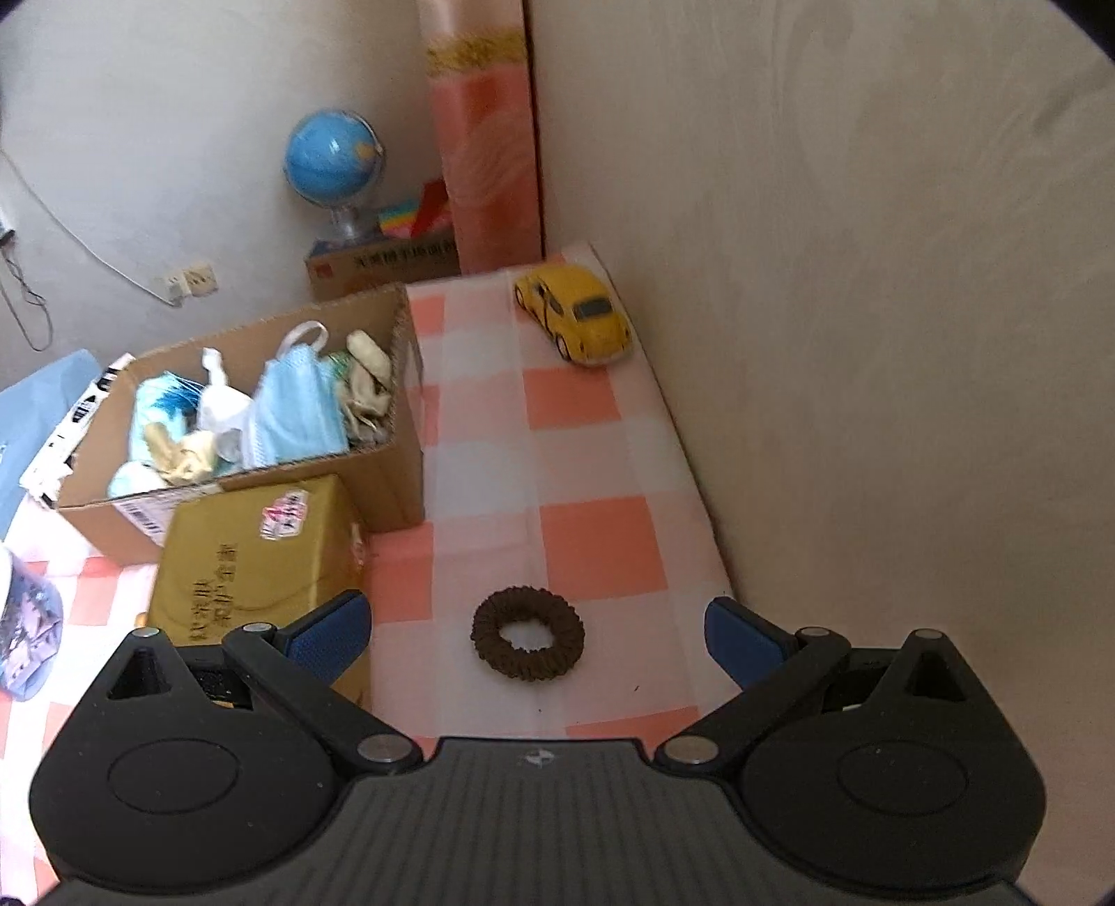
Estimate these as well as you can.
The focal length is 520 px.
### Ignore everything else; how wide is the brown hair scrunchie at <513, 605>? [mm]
47 mm

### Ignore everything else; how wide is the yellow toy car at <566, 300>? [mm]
51 mm

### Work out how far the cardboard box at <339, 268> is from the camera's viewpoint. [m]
0.940 m

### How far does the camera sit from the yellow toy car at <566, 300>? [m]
0.329 m

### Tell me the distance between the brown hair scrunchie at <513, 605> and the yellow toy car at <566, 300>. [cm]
20.5 cm

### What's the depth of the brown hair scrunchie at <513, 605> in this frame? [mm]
221 mm

